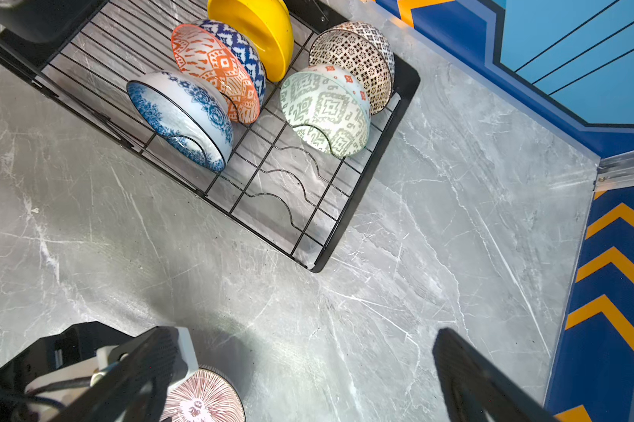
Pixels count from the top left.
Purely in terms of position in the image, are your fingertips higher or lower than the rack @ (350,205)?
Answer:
Lower
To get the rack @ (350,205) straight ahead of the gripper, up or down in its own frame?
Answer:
Down
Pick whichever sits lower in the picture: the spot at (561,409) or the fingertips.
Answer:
The spot at (561,409)
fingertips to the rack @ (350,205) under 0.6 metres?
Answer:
Yep
